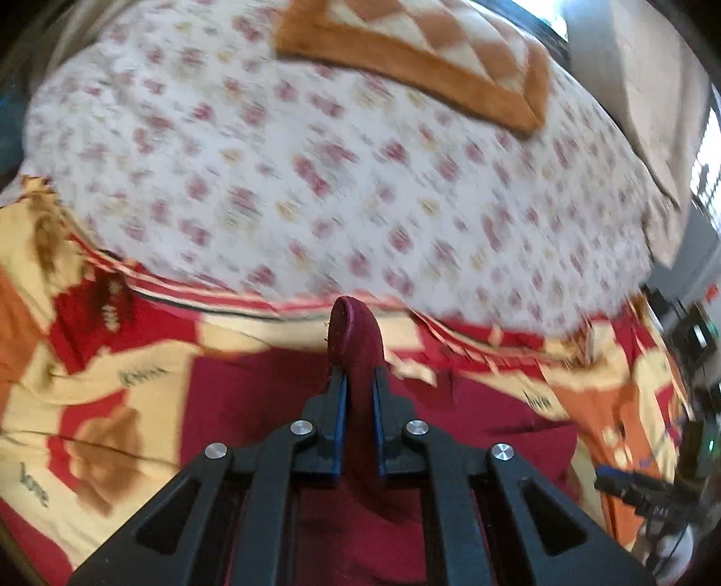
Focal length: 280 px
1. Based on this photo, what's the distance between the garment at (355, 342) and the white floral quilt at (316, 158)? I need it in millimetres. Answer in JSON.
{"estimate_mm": 250}
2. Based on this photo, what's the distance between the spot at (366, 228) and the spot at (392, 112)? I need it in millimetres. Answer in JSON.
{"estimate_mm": 152}
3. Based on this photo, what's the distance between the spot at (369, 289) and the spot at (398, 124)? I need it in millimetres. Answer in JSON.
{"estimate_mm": 209}
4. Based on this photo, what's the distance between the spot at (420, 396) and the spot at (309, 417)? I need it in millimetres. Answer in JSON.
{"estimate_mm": 227}
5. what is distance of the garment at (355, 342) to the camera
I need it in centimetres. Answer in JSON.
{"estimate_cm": 11.9}
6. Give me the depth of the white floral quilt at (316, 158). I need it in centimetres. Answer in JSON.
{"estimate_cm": 28.4}
